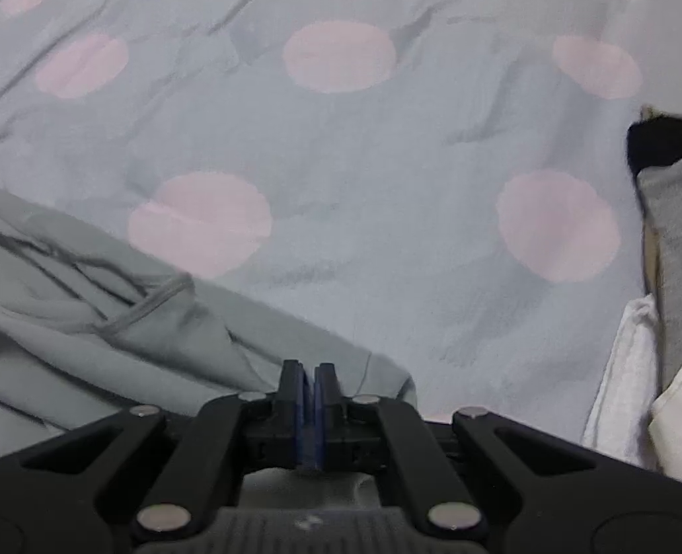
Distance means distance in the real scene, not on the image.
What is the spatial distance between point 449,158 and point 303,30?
0.457 feet

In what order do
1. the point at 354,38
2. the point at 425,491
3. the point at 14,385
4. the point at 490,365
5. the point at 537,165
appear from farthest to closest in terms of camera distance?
the point at 354,38 → the point at 537,165 → the point at 490,365 → the point at 14,385 → the point at 425,491

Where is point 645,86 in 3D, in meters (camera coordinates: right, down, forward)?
(0.223, -0.134, 0.291)

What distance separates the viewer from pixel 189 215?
0.246m

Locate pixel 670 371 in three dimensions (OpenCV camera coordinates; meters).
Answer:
(0.147, 0.043, 0.183)

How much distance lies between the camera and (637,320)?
0.690 ft

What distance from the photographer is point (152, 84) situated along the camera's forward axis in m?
0.285

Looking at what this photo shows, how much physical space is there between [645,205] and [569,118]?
0.072m

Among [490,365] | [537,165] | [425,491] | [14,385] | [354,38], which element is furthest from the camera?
[354,38]

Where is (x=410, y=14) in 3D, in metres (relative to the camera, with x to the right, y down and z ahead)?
(0.052, -0.184, 0.313)

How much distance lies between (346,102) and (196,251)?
0.123 meters

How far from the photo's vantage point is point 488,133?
10.52 inches

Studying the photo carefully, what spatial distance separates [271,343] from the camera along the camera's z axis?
0.189 metres

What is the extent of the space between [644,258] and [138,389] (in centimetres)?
25.0

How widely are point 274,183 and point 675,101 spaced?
293 millimetres

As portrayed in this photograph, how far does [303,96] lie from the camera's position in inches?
10.97

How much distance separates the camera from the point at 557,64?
0.964ft

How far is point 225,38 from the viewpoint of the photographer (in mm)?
303

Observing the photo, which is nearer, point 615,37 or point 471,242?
point 471,242

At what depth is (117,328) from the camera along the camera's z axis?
180mm

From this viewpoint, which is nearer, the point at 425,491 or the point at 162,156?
the point at 425,491

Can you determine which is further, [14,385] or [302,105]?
[302,105]

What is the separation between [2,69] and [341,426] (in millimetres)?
385
